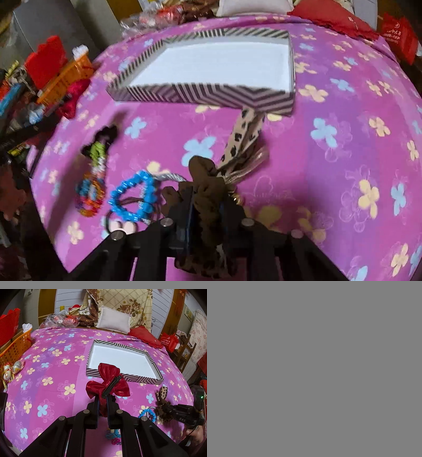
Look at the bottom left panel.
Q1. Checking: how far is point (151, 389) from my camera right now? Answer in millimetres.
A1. About 277 millimetres.

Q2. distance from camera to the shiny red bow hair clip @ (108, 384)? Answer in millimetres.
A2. About 125 millimetres.

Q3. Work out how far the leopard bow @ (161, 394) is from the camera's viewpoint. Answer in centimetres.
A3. About 23.0 centimetres.

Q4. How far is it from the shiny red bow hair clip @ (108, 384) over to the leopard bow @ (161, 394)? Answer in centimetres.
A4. About 23.8 centimetres.

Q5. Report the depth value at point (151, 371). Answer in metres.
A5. About 0.355 metres.

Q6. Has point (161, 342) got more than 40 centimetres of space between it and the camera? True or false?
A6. True.

